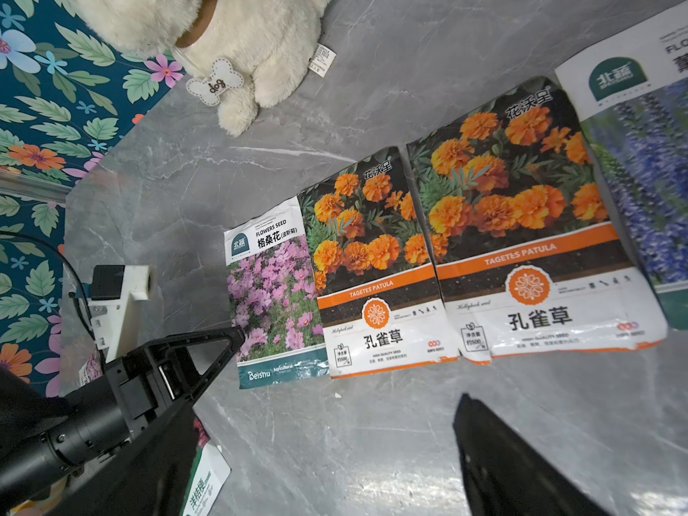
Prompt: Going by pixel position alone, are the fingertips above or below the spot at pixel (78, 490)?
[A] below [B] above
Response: [B] above

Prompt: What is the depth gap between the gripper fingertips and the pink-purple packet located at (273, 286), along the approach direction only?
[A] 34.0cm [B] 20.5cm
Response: [B] 20.5cm

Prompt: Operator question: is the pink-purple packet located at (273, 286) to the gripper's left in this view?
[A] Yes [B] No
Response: [A] Yes

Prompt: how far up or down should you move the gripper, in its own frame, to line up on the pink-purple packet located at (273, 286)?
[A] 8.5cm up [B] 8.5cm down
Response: [B] 8.5cm down

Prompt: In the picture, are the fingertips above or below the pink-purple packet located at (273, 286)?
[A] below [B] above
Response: [A] below

